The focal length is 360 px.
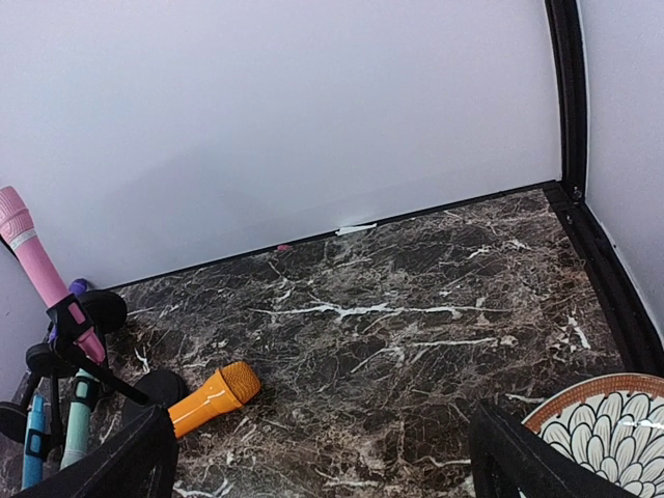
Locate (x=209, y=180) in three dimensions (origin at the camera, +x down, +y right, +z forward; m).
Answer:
(-0.107, -0.174, 0.522)

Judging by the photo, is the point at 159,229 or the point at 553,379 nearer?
the point at 553,379

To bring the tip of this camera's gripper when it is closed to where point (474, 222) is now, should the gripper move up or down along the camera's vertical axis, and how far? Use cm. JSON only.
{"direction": "up", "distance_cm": 8.7}

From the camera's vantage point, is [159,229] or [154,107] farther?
[159,229]

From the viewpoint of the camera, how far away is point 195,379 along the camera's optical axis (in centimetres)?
42.3

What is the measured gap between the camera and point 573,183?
413mm

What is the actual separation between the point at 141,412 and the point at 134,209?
0.363 metres

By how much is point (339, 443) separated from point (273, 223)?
363 mm

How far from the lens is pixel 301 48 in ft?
1.236

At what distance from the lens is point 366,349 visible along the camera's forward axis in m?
0.361

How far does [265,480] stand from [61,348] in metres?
0.256

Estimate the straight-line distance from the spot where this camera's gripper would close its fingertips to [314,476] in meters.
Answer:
0.240

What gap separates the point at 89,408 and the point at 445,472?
1.574 ft

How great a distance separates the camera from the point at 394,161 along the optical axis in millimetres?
466

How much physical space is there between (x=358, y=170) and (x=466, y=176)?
0.153 m

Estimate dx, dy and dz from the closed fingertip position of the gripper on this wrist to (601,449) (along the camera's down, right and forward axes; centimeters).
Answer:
(10.0, 21.2, 8.9)

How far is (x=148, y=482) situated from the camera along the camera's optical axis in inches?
3.02

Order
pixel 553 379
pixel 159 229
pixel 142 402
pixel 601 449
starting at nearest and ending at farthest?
pixel 601 449
pixel 553 379
pixel 142 402
pixel 159 229

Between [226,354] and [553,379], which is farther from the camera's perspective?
[226,354]

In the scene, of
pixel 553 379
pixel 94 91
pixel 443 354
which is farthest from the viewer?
pixel 94 91

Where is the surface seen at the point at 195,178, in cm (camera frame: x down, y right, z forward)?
(-11.0, -19.8, 52.4)

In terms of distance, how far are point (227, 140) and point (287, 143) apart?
8.7cm

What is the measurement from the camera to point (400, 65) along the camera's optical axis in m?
0.377

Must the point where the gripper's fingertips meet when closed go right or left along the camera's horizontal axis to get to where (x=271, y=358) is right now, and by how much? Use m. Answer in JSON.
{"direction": "left", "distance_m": 0.061}

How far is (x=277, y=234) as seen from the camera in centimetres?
58.3

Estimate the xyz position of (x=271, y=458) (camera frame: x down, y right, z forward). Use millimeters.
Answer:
(204, -50, 307)

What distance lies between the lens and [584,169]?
0.393 metres
